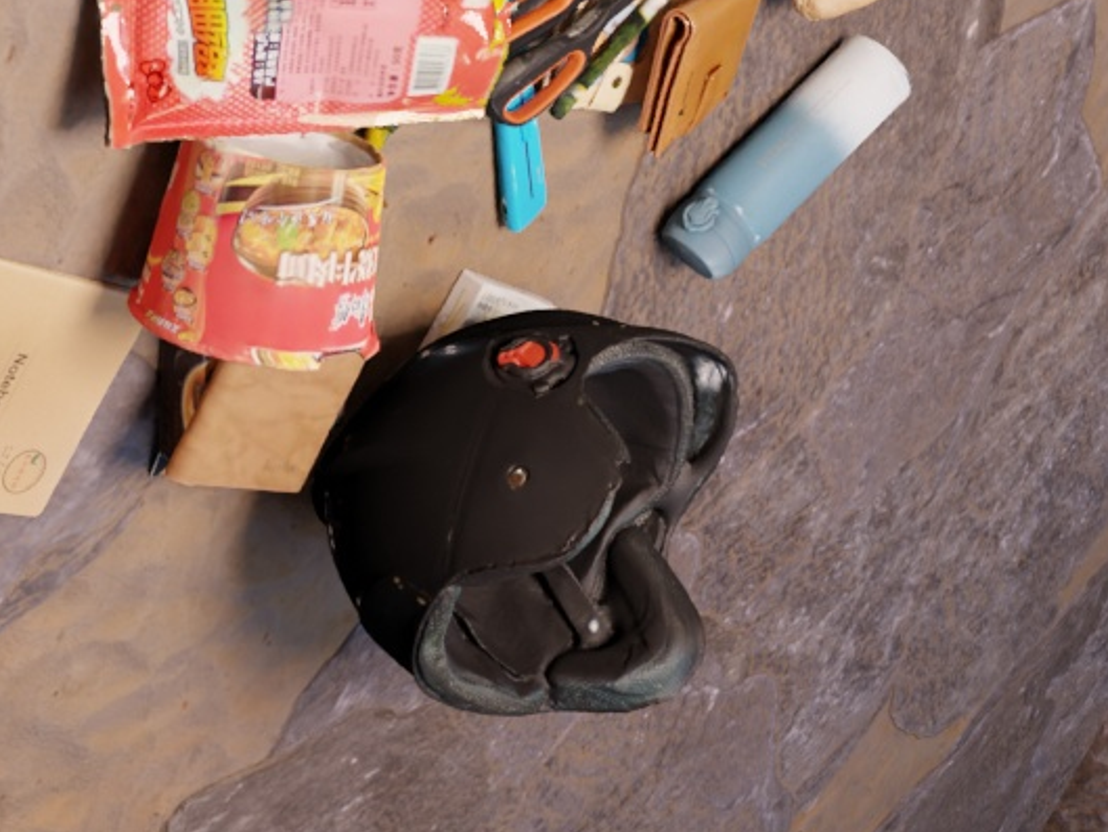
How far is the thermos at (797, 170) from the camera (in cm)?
142.0
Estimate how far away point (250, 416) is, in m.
1.104
